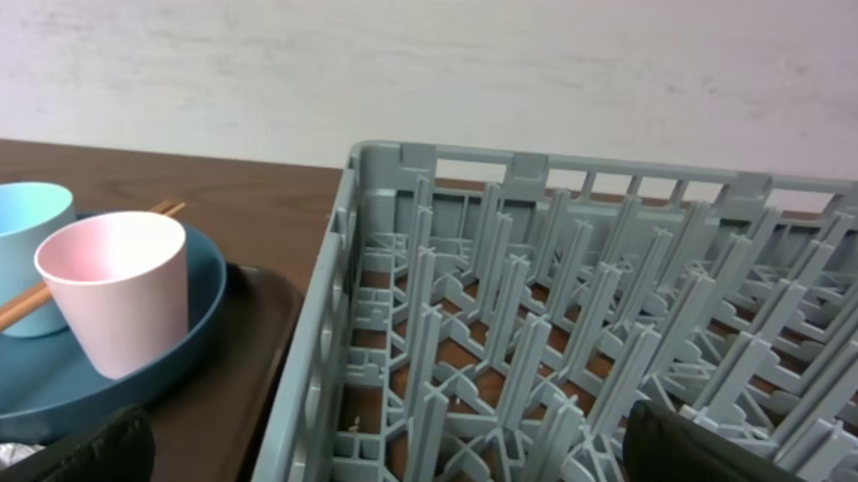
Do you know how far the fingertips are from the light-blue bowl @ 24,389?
28.4 centimetres.

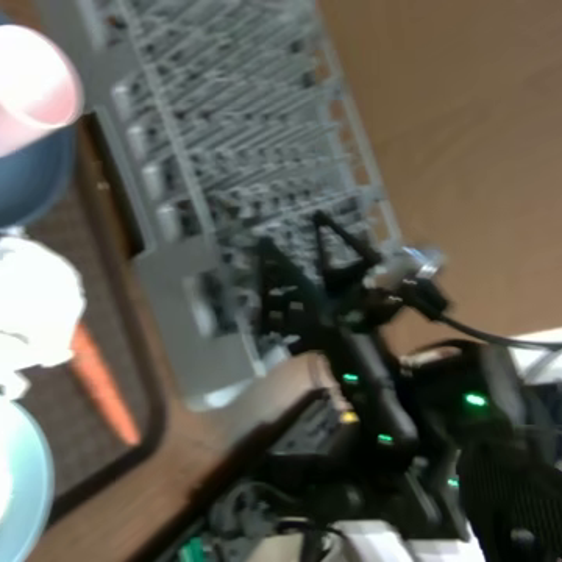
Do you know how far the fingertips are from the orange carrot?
33.3 centimetres.

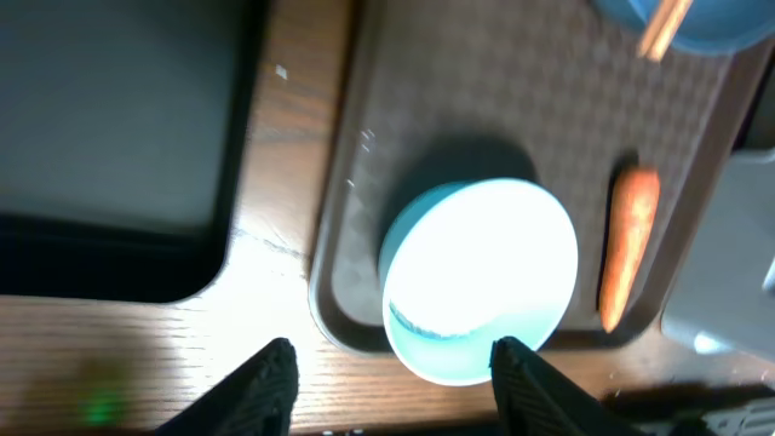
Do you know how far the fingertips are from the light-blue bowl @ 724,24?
28.5 centimetres.

